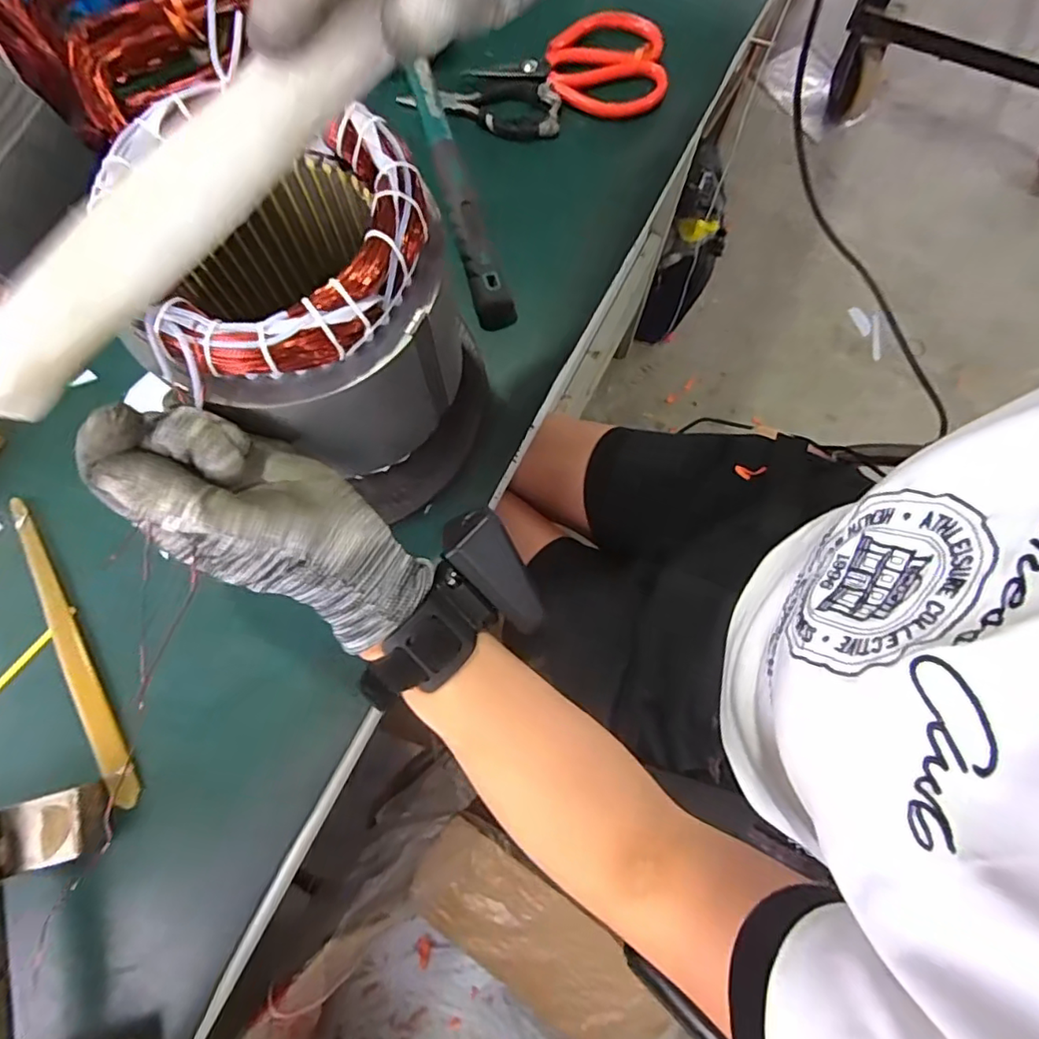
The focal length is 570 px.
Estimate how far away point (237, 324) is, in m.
0.248
